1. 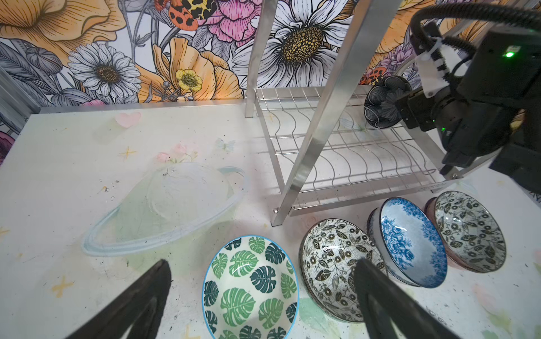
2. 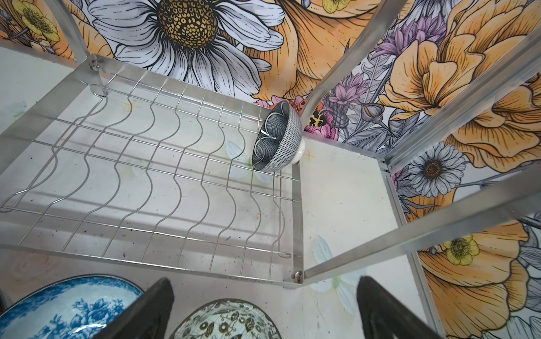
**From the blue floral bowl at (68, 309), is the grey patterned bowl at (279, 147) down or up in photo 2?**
Up.

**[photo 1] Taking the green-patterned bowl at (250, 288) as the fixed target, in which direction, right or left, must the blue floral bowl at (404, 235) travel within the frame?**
Left.

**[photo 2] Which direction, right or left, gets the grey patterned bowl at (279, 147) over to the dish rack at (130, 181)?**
Left.

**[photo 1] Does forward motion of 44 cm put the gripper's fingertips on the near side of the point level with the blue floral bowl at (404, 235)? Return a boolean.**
False

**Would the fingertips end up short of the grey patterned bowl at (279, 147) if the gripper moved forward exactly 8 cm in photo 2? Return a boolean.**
True

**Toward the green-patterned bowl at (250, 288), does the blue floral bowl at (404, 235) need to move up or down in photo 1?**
Down.

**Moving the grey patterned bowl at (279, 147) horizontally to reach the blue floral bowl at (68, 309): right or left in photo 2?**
Left.

